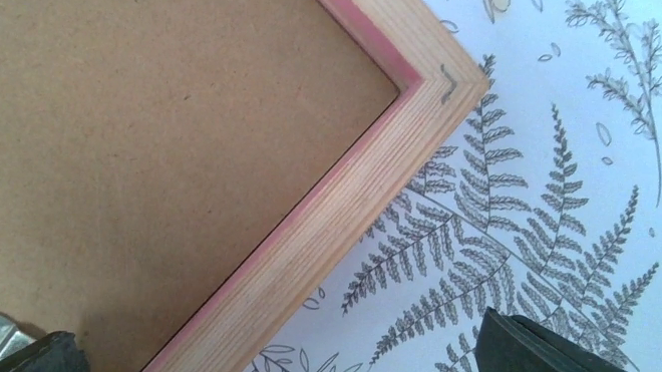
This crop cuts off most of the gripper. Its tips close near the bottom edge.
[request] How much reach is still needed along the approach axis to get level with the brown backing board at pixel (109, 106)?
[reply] 31 mm.
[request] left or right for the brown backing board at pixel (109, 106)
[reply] Left.
